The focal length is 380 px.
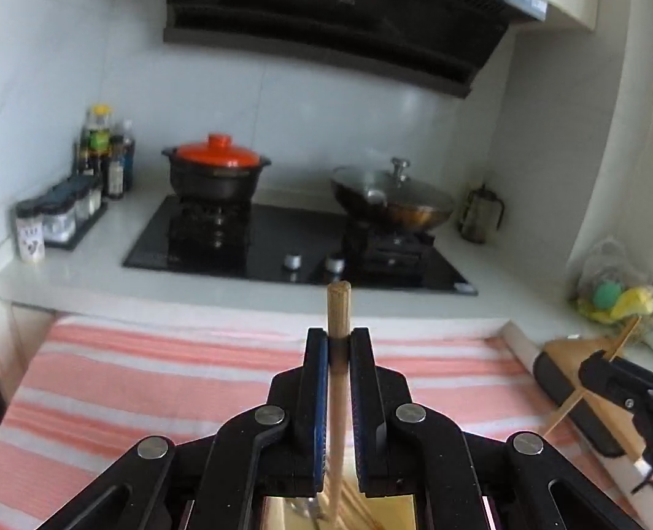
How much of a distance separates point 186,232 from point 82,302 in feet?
0.955

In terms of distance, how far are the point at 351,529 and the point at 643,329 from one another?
0.892 metres

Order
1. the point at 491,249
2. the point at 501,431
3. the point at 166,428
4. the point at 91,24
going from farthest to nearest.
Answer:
the point at 491,249
the point at 91,24
the point at 501,431
the point at 166,428

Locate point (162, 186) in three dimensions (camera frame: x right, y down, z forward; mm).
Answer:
(-498, -231, 1055)

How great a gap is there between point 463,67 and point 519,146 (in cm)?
30.7

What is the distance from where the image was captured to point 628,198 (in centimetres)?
78.3

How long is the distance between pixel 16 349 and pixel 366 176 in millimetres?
890

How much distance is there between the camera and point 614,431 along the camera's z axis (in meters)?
0.432

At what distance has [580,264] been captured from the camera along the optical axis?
2.766 feet

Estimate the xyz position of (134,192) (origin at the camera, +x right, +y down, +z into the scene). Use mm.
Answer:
(-556, -201, 981)

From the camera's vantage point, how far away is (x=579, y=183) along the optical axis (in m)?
0.802

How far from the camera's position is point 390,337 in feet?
2.285

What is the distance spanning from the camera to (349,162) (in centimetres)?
113.1

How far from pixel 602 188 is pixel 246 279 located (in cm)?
86.9

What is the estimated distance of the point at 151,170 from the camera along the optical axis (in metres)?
1.023

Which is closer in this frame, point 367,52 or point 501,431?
point 501,431

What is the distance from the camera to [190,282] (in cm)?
65.1

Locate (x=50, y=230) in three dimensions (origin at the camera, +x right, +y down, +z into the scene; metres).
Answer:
(-0.549, -0.060, 0.605)

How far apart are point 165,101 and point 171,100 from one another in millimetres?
19

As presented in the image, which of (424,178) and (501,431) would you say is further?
(424,178)

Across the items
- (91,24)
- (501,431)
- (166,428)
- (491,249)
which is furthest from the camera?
(491,249)

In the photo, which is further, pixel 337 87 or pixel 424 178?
pixel 424 178

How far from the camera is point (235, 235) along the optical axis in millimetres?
820
